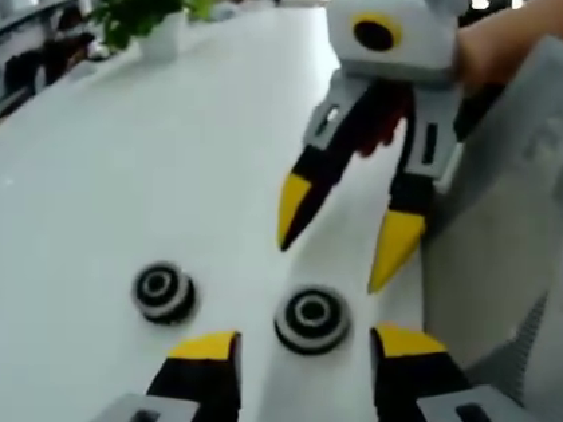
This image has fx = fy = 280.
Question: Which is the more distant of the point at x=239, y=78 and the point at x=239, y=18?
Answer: The point at x=239, y=18

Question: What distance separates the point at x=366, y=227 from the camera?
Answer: Approximately 21.9 centimetres

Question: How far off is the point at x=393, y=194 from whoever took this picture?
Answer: Approximately 14.6 centimetres

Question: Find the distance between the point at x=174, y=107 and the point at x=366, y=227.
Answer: Approximately 34.8 centimetres

